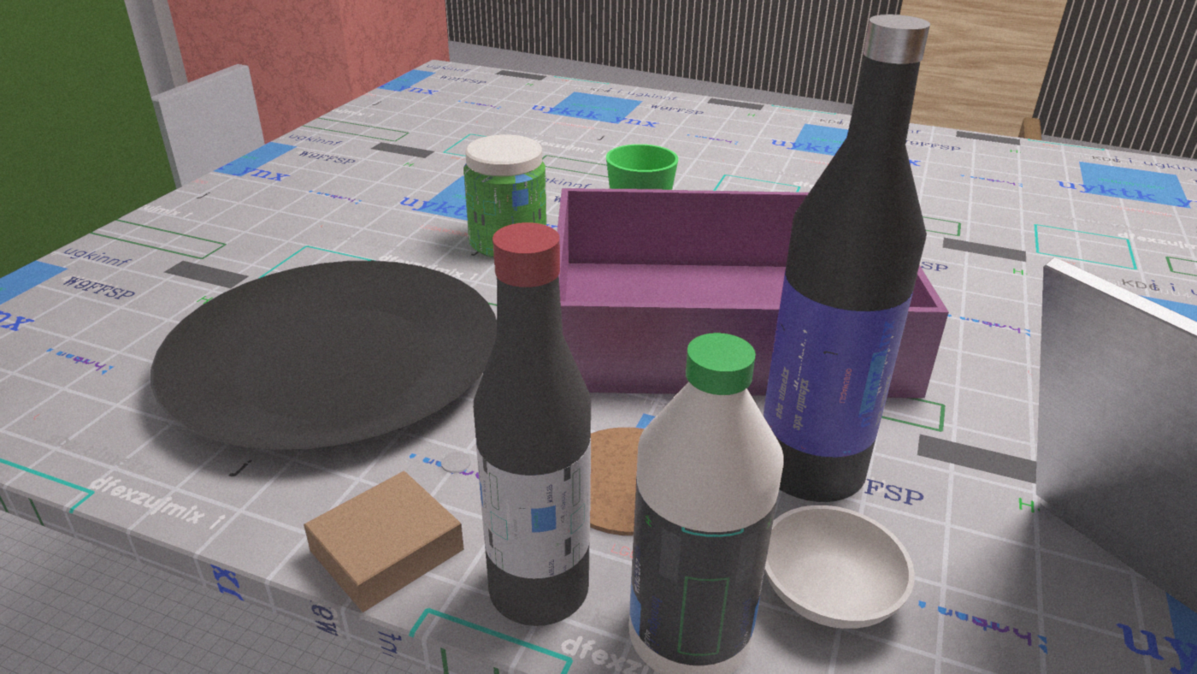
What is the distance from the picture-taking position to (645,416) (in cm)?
64.9

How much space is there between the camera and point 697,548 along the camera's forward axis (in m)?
0.404

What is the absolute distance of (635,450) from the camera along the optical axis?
0.610 metres

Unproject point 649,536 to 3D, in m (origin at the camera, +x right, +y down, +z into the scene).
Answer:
(0.025, 0.097, 0.420)

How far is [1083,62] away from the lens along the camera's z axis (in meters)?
2.980

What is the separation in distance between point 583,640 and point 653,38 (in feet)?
11.416

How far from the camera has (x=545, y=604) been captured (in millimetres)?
480

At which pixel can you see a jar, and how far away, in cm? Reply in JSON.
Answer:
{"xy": [503, 186], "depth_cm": 80.3}

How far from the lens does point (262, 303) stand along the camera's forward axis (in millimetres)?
751

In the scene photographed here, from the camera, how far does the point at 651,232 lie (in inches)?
32.33

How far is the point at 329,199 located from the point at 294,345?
0.299 m

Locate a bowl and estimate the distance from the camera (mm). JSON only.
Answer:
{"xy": [838, 566], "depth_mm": 524}

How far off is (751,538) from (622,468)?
7.69 inches

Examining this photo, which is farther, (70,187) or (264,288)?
(70,187)

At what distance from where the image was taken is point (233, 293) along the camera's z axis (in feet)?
2.453

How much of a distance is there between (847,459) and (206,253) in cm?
64.5

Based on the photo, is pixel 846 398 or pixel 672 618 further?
pixel 846 398

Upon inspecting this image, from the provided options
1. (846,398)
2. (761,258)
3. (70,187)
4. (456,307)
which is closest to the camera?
(846,398)

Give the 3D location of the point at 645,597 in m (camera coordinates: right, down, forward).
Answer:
(0.024, 0.135, 0.445)
